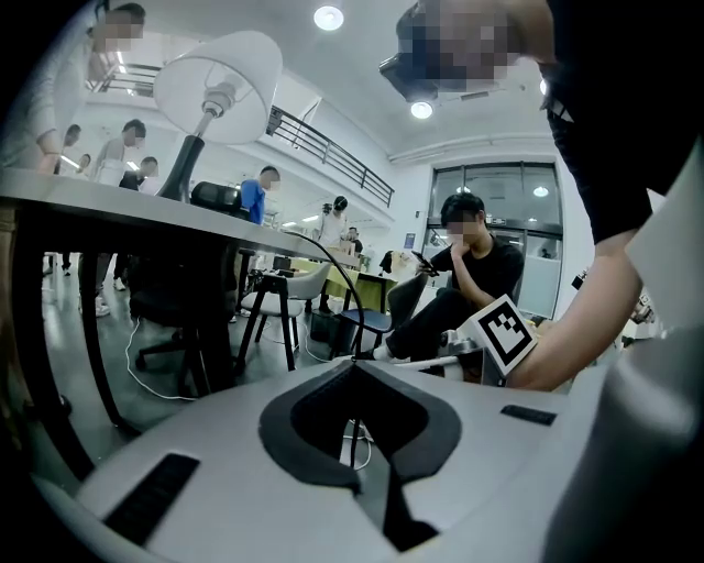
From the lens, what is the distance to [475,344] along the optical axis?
129mm

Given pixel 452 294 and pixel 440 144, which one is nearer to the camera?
pixel 452 294

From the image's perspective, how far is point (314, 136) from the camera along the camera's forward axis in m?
3.012

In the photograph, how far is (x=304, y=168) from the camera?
9.531 ft

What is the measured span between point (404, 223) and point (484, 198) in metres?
2.309

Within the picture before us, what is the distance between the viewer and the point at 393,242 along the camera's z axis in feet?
15.906

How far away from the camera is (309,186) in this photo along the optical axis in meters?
3.253

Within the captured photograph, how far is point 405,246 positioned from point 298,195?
3153 millimetres

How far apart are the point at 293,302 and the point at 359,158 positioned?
15.019ft

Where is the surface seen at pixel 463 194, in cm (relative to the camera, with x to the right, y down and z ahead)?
(52.7, -41.7, 64.9)

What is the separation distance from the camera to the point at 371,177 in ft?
14.086

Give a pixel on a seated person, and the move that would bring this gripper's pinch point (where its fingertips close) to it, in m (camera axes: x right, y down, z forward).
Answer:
[468,264], offset (0.585, -0.143, 0.641)

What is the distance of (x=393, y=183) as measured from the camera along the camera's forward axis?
16.268 ft

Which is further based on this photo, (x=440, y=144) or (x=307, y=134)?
(x=440, y=144)

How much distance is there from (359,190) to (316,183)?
119.2cm

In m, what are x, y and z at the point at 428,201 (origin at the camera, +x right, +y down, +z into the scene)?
(2.157, -2.272, 4.208)

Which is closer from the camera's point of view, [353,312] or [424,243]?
[353,312]

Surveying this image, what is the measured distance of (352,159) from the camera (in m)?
3.745

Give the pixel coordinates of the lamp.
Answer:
[219,72]

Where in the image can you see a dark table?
[111, 202]
